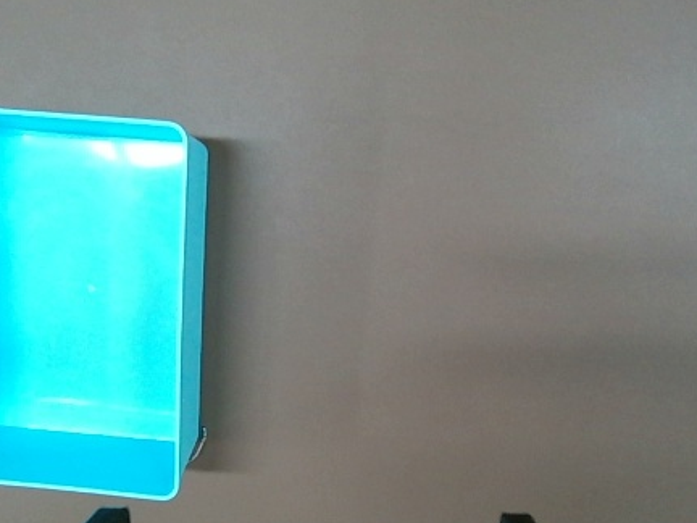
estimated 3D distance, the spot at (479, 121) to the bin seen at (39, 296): 46 cm.
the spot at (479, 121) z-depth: 58 cm.
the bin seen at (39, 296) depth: 62 cm.
